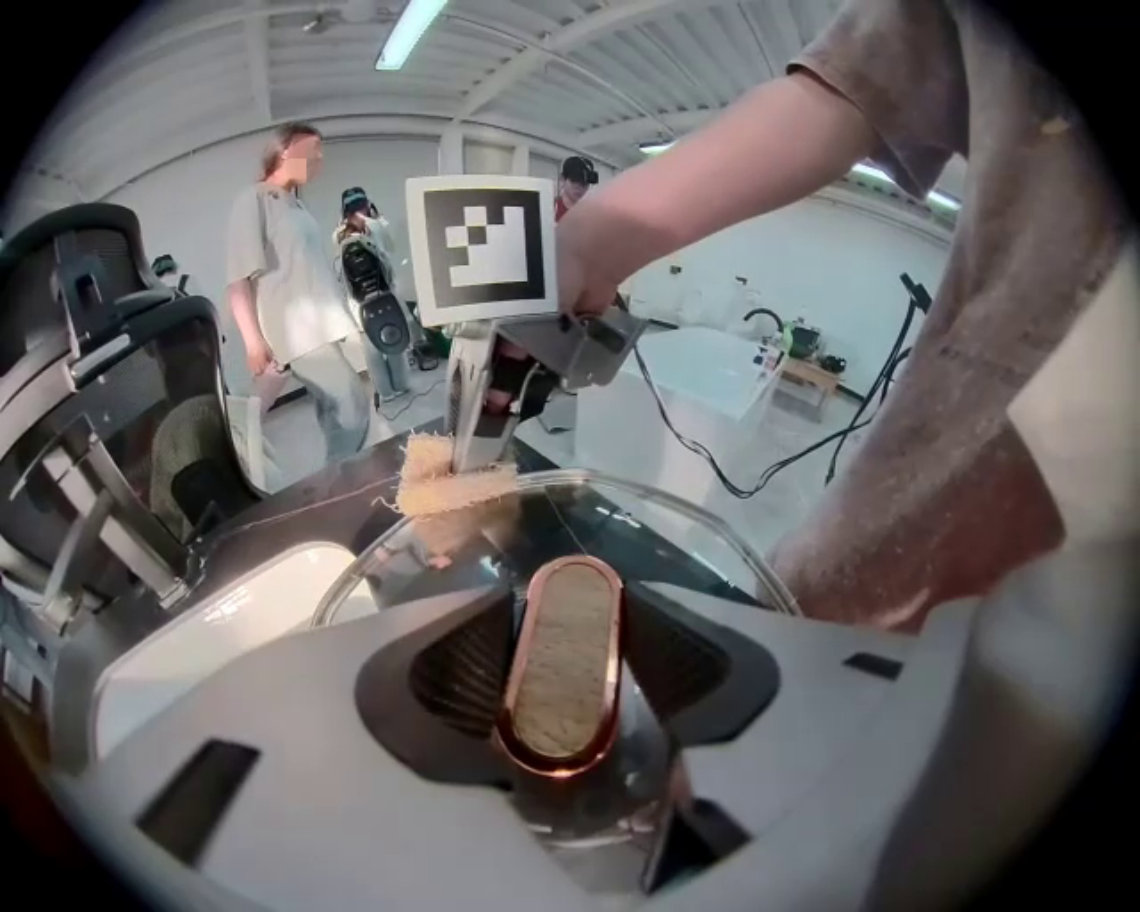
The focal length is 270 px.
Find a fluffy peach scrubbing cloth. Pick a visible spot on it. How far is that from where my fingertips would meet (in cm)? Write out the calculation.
Where the fingertips would meet: at (585, 577), depth ≈ 11.0 cm
Fluffy peach scrubbing cloth: at (430, 488), depth ≈ 17.7 cm
Forward = object depth - fingertip depth = 17.7 - 11.0 = 6.7 cm
Right of the fingertips ≈ -10.5 cm
Down from the fingertips ≈ -2.9 cm
Straight-line distance = √(forward² + right² + down²) = √(6.7² + (-10.5)² + (-2.9)²) = 12.8 cm
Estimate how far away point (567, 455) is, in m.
1.525
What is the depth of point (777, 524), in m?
1.158
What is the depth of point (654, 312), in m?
3.673
